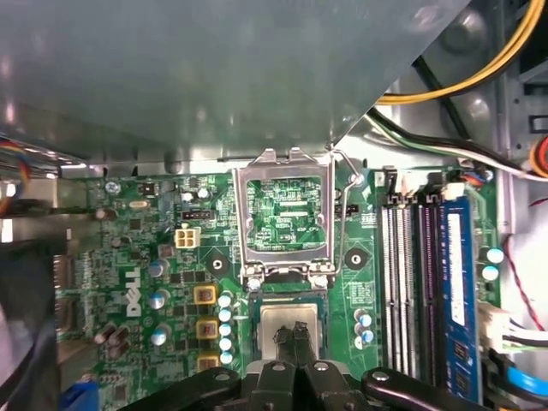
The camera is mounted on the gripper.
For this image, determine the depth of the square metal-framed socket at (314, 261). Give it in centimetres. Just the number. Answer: 18.1
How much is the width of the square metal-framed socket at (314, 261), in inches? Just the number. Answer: 1.9
